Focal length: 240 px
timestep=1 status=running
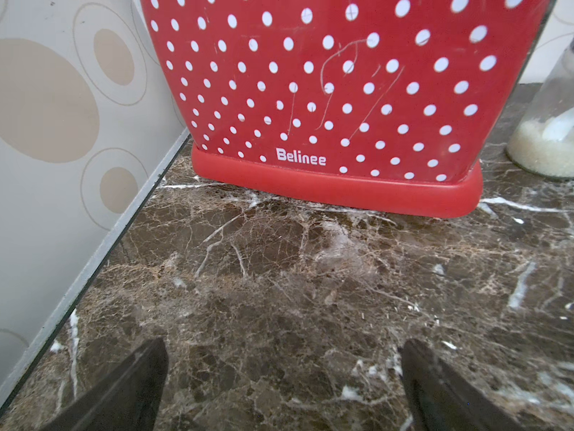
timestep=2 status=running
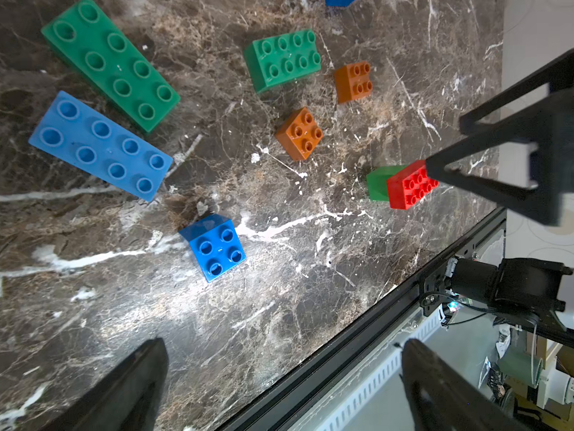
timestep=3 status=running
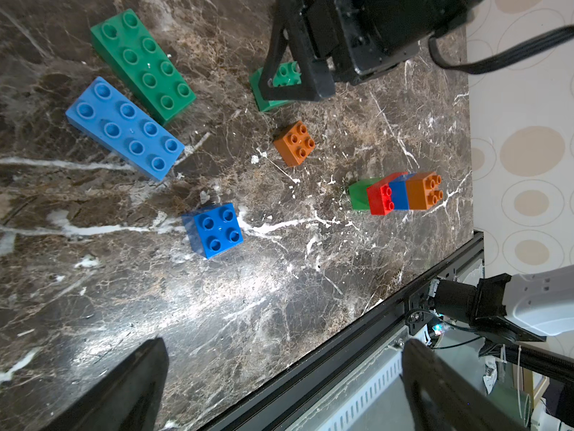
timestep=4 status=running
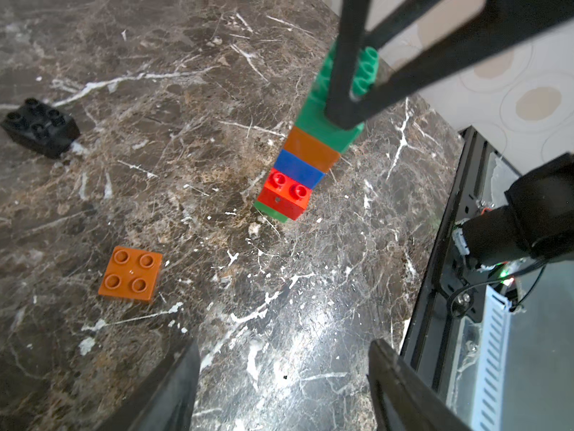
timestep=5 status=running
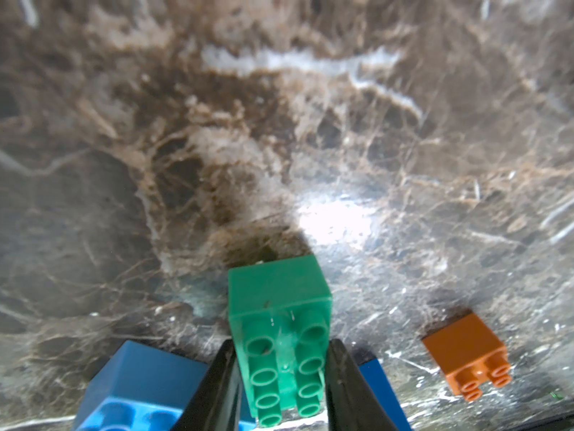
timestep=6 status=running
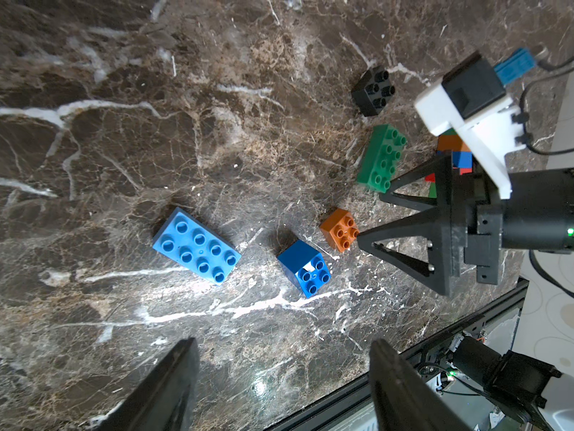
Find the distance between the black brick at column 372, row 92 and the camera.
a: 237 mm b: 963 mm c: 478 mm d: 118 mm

a

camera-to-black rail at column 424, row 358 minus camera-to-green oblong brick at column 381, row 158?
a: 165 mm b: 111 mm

a

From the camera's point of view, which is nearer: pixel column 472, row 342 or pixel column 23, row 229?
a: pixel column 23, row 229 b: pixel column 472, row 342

a

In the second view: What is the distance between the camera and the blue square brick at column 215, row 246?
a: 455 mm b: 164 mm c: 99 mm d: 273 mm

b

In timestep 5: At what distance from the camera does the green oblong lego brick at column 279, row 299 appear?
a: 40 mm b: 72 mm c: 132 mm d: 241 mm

b

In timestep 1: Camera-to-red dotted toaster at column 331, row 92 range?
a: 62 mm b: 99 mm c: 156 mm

c

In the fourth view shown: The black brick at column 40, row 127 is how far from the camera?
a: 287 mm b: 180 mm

b

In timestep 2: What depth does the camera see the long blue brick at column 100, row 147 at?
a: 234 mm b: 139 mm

b

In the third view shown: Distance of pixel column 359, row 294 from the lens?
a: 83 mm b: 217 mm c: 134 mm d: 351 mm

d

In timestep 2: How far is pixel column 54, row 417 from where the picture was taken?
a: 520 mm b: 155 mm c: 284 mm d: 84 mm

b

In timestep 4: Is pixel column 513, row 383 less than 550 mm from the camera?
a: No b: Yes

b

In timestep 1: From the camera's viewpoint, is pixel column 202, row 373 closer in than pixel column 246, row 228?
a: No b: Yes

b

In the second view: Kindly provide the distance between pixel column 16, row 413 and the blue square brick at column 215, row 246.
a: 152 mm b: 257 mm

a

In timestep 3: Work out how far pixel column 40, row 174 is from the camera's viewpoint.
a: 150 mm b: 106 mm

a

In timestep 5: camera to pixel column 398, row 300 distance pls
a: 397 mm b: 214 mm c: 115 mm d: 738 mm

c

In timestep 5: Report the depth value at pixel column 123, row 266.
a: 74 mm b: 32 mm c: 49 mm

a

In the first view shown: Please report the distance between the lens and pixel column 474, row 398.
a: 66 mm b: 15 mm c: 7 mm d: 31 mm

a

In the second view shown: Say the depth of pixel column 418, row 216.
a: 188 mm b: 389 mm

b

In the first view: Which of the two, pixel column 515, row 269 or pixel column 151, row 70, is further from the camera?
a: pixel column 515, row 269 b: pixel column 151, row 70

b

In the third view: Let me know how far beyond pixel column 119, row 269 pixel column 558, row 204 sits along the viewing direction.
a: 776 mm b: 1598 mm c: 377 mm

c

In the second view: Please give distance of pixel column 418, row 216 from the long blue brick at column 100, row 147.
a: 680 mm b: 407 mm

b

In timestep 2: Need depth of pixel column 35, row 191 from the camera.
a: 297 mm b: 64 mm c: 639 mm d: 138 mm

d

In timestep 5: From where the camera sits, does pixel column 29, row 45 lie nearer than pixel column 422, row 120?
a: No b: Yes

b

